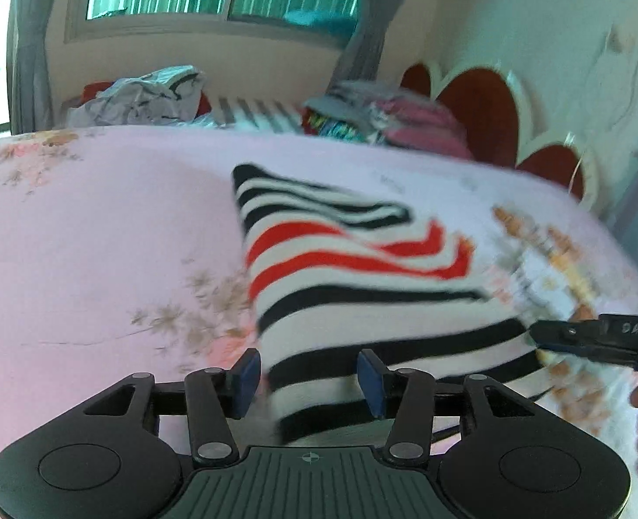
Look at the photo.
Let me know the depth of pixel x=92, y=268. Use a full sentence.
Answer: As far as I can tell, pixel x=92, y=268 is 224 millimetres from the camera.
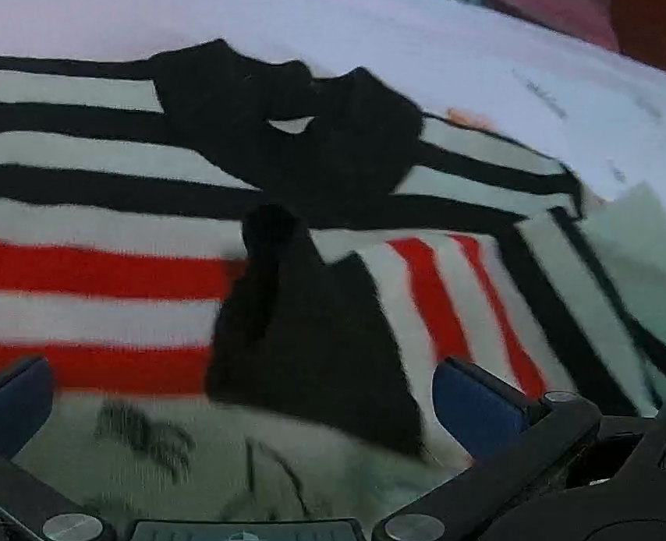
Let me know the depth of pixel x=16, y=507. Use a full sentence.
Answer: As far as I can tell, pixel x=16, y=507 is 62 millimetres from the camera.
